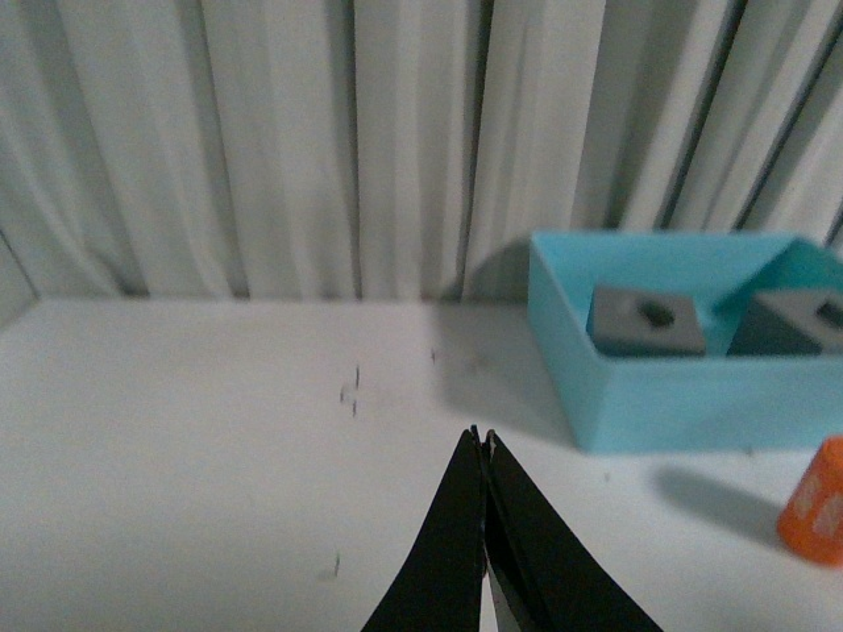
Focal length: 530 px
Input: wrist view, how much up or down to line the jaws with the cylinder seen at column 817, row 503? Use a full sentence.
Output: On the wrist cam picture, the cylinder seen at column 817, row 503 is away from where the fingers aim, vertically, by 0.206 m down.
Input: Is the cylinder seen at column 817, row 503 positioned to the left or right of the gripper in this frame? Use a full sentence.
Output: Measured against the claw, the cylinder seen at column 817, row 503 lies right.
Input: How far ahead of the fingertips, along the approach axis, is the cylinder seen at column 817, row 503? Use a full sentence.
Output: The fingertips would come level with the cylinder seen at column 817, row 503 after a forward move of 0.161 m.
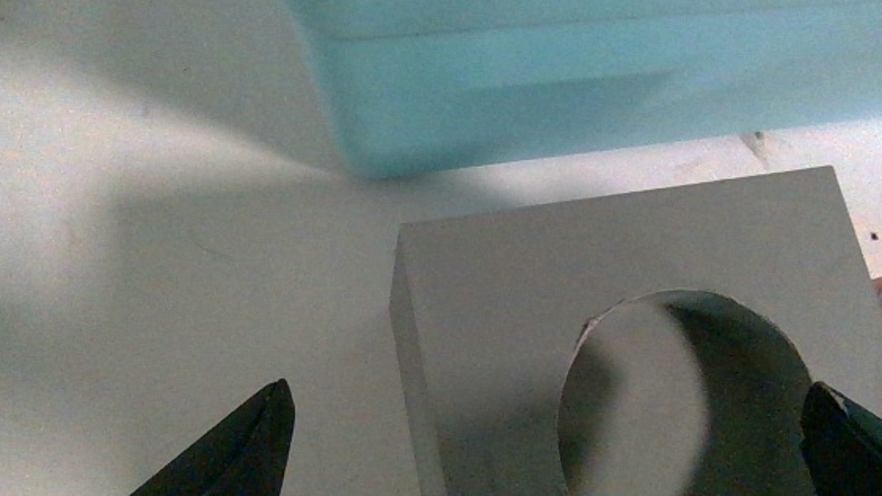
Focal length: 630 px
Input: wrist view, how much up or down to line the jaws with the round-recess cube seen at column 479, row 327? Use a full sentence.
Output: On the wrist cam picture, the round-recess cube seen at column 479, row 327 is away from where the fingers aim, vertically, by 0.007 m up.
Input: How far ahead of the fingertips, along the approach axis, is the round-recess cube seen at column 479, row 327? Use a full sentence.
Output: The fingertips would come level with the round-recess cube seen at column 479, row 327 after a forward move of 0.007 m.
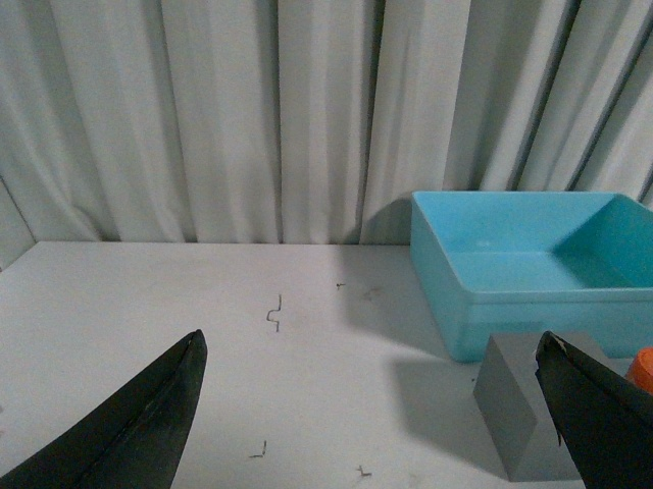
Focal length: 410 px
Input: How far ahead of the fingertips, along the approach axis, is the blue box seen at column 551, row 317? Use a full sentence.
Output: The fingertips would come level with the blue box seen at column 551, row 317 after a forward move of 0.232 m.
